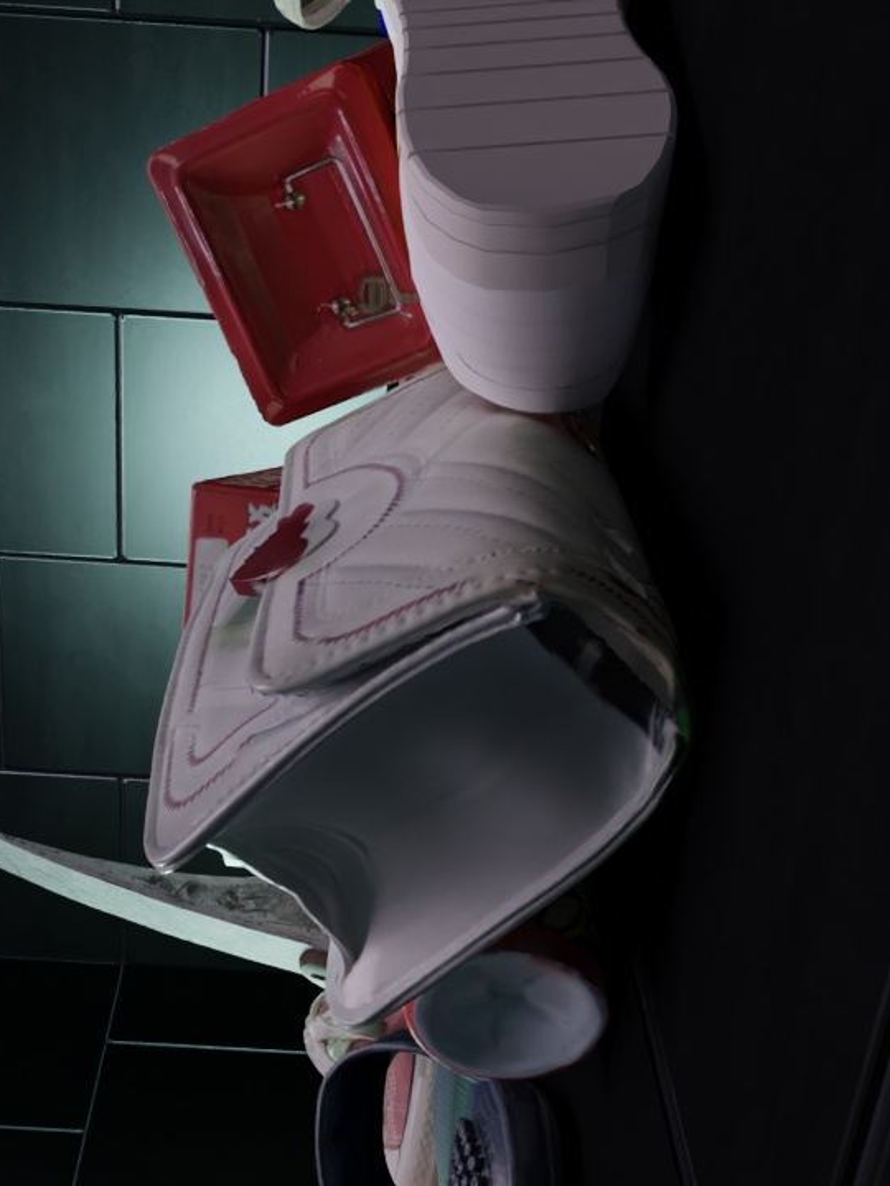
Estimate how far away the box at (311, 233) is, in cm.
78.9
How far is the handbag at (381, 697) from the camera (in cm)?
44.4
